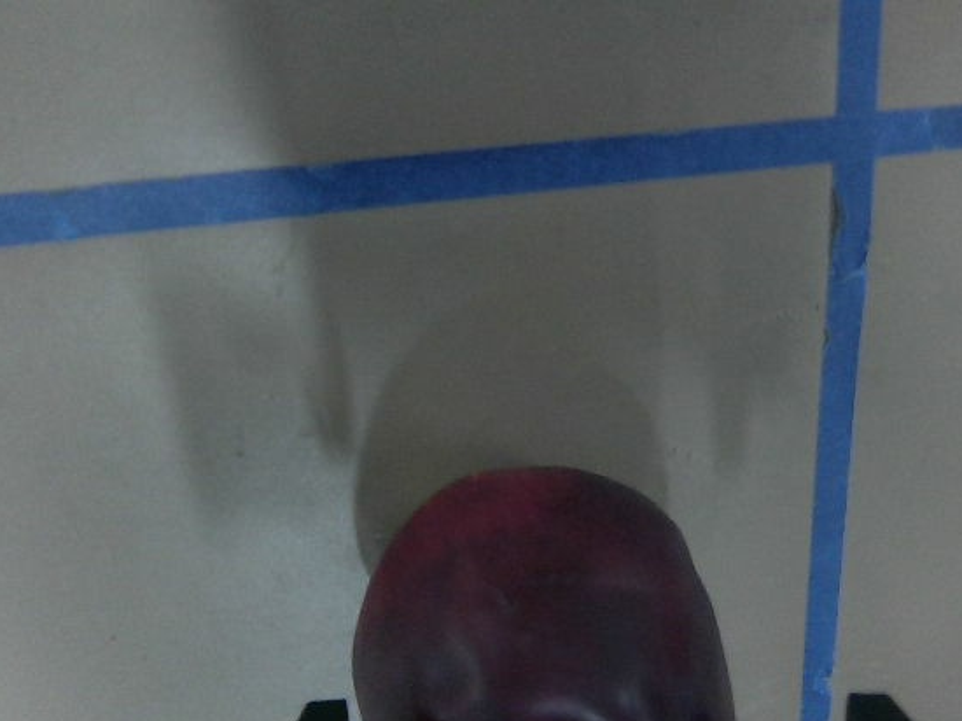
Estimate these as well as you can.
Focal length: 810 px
(1) In the end effector's frame, what is the left/right and up/down move toward the maroon apple?
Solution: Approximately 1.0 cm left and 1.7 cm up.
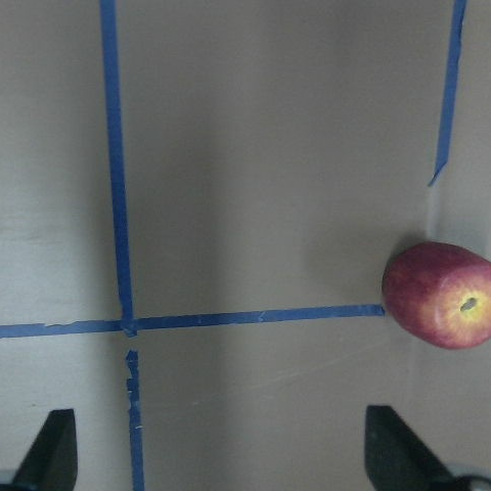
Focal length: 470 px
(2) In the end effector's frame, what is the left/right and up/down move toward the red apple?
Solution: Approximately 16.2 cm right and 1.0 cm up.
